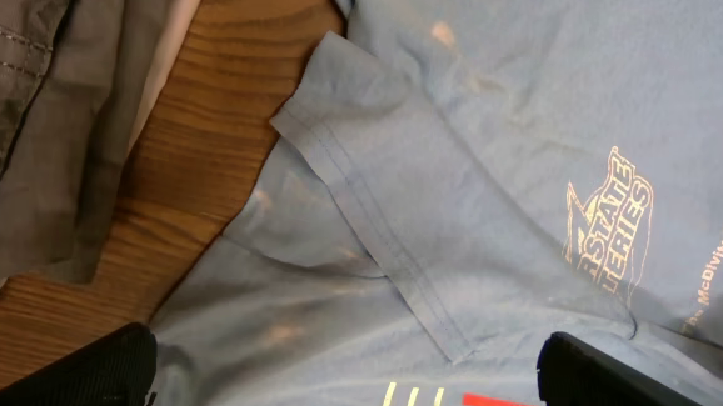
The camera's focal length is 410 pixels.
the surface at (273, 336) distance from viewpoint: 8 in
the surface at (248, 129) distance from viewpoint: 8 in
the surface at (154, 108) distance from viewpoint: 7 in
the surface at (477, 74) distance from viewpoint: 8 in
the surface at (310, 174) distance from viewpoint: 8 in
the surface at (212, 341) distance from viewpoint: 8 in
